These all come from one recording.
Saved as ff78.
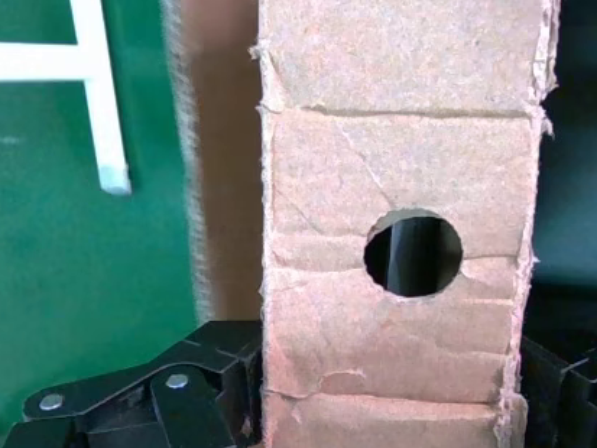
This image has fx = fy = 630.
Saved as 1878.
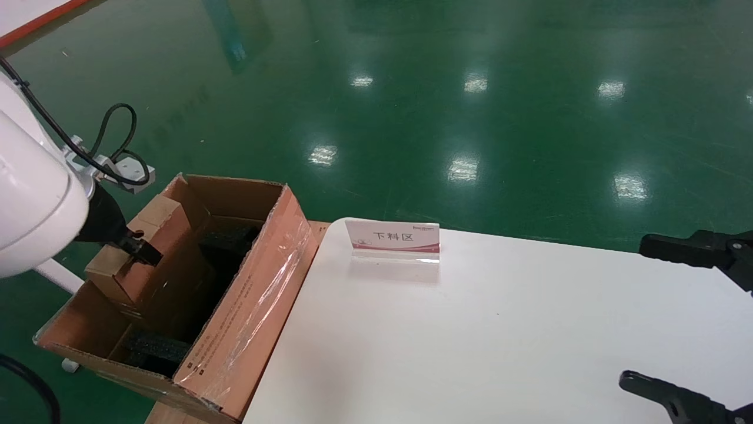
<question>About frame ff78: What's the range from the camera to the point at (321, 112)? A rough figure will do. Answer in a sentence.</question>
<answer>The depth is 5 inches.</answer>
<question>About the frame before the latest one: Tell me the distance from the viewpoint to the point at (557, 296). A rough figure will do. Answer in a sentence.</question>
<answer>I'd say 15 inches.</answer>
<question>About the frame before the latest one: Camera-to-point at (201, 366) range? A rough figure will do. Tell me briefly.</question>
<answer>5 inches from the camera.</answer>
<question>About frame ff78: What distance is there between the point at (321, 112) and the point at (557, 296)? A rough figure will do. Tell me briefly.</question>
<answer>Approximately 12 inches.</answer>
